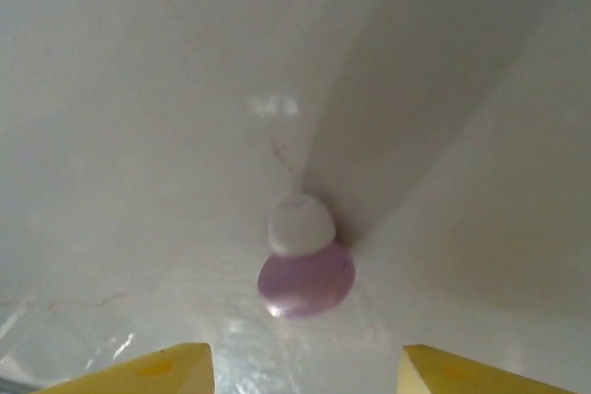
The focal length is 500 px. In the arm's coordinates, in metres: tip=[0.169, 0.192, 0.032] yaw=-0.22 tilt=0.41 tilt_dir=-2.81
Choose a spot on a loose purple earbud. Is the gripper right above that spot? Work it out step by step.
Loose purple earbud: at (304, 266)
Going straight down, the gripper lands at: (340, 284)
Offset right in the picture ≈ -0.005 m
Offset up in the picture ≈ 0.013 m
Picture right, in the arm's axes = (cos(yaw), sin(yaw)) = (cos(-0.22), sin(-0.22)) = (0.976, -0.218)
Picture up, in the arm's axes = (-sin(yaw), cos(yaw)) = (0.218, 0.976)
Move = offset right × picture right + offset up × picture up = -0.005 × (0.976, -0.218) + 0.013 × (0.218, 0.976) = (-0.002, 0.014) m
New position = tip + move = (0.169, 0.192) + (-0.002, 0.014) = (0.167, 0.206) m
Length of the move = √((-0.002)² + 0.014²) = 0.014 m
Lined up (within 0.02 m)? 0.014 < 0.02, so yes
